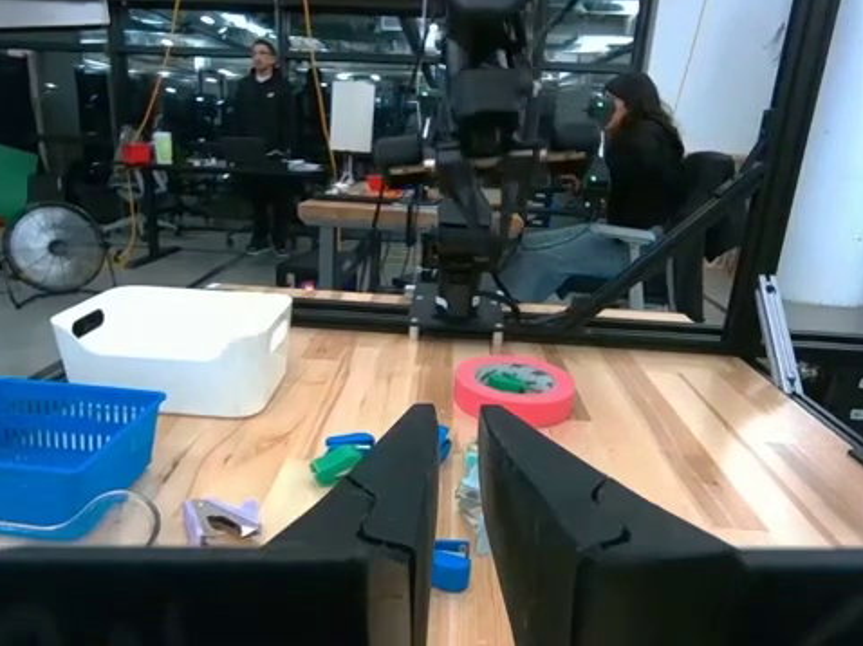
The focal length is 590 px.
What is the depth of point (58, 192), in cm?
466.6
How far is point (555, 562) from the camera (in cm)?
6.7
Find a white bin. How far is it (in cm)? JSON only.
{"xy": [195, 367], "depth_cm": 50.3}
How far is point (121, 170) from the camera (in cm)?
442.7
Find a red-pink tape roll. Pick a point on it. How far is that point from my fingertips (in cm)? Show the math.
Where the fingertips would meet: pixel (460, 429), depth ≈ 11.0 cm
Red-pink tape roll: pixel (544, 408), depth ≈ 53.1 cm
Forward = object depth − fingertip depth = 53.1 − 11.0 = 42.1 cm
Right of the fingertips ≈ 11.5 cm
Down from the fingertips ≈ 5.5 cm
Distance = √(forward² + right² + down²) = √(42.1² + 11.5² + 5.5²) = 44.0 cm
